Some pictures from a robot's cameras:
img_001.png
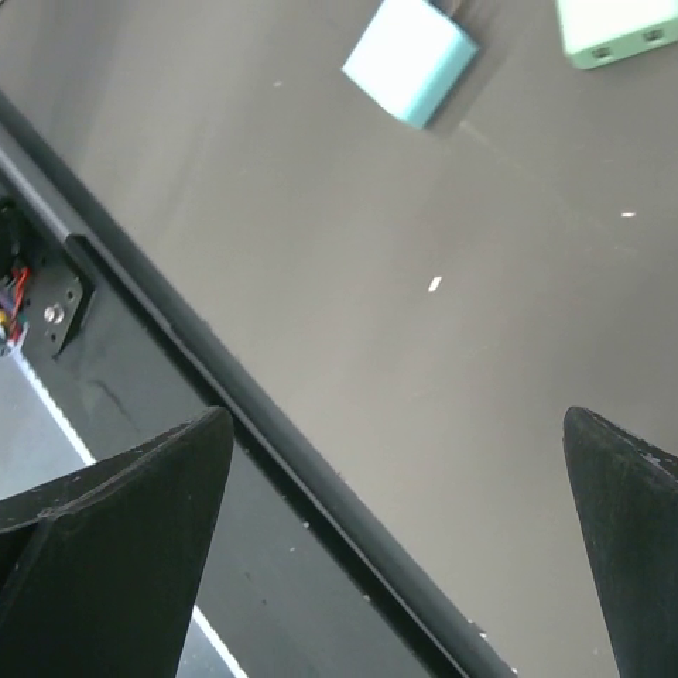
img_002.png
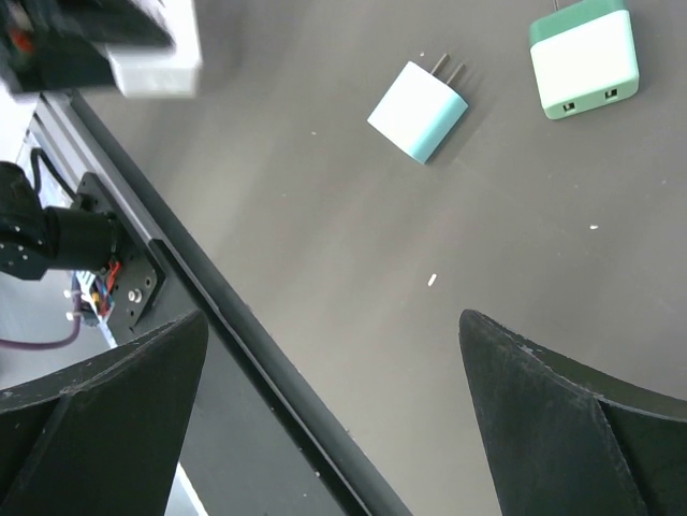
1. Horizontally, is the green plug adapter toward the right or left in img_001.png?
right
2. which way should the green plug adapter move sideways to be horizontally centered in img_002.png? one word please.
left
